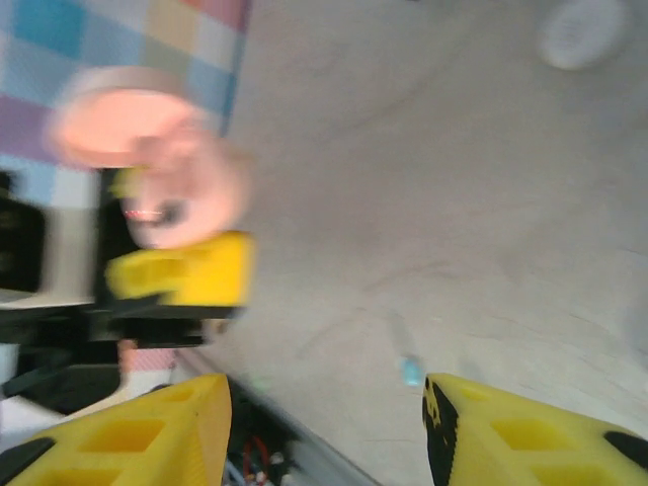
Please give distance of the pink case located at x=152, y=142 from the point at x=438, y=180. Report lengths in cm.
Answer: 27.3 centimeters
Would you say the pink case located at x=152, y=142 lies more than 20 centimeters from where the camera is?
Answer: no
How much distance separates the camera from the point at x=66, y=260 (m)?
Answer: Close to 0.192 meters.
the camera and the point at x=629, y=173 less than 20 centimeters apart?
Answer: no
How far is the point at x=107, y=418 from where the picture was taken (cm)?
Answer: Looks like 7.0 centimeters.
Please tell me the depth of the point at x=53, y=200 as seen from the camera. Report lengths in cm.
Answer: Approximately 64.4 centimeters.
